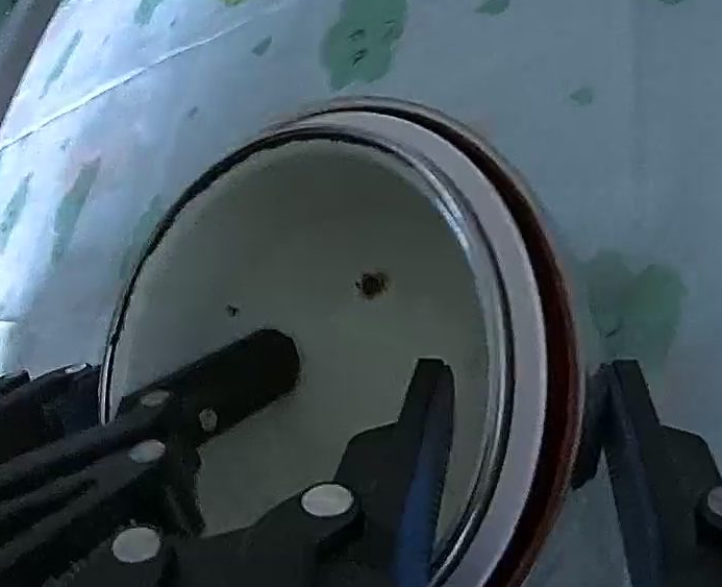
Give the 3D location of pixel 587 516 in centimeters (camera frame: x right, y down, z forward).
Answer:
(5.2, 5.6, 14.3)

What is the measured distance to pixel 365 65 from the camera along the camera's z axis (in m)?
0.248

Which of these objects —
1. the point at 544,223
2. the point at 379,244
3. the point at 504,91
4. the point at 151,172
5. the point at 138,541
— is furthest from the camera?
the point at 151,172

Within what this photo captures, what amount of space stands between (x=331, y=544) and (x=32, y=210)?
43.0 cm

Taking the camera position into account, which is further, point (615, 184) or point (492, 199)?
point (615, 184)

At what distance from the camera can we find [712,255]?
14.3cm

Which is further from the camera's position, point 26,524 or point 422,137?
point 422,137

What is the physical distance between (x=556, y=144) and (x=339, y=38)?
0.128 meters

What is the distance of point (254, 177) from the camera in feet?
0.490

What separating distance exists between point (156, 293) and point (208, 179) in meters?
0.032

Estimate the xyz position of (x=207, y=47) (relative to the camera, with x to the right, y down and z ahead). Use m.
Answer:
(-0.093, -0.134, 0.340)

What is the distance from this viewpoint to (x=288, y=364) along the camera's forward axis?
171 mm

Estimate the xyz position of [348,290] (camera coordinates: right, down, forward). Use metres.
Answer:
(-0.003, -0.001, 0.168)

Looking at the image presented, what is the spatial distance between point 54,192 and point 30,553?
379 millimetres

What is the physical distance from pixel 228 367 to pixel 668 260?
0.375 ft

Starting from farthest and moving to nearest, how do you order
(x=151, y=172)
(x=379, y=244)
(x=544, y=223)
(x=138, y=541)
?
(x=151, y=172) → (x=379, y=244) → (x=544, y=223) → (x=138, y=541)

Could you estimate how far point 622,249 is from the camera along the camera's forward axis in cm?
15.9

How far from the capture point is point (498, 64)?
20.6 centimetres

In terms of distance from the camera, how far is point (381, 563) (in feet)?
0.243

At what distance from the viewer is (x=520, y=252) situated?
0.330ft

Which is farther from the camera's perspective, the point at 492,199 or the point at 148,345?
the point at 148,345

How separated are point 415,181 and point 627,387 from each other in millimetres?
54

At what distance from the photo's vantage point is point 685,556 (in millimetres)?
66
